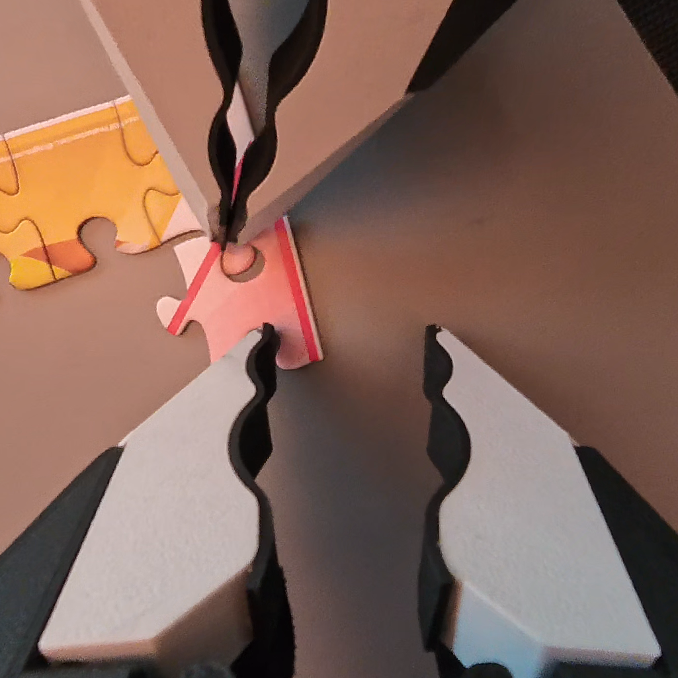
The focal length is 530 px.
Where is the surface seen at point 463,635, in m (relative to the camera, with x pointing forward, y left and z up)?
(0.066, -0.017, -0.040)

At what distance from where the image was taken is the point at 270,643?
0.528 ft

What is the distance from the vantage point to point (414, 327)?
15.5 centimetres

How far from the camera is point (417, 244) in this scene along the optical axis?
15.3cm

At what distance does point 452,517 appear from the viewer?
0.08 meters

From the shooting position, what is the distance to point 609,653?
0.06m

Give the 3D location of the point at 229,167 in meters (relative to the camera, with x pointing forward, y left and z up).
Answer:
(0.126, 0.024, 0.038)

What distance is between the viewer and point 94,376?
0.518 feet

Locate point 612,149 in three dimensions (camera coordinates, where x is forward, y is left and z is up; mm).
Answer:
(150, -75, 51)

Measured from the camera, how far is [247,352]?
12.1cm

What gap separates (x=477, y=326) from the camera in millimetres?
154

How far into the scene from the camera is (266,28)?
5.95 inches
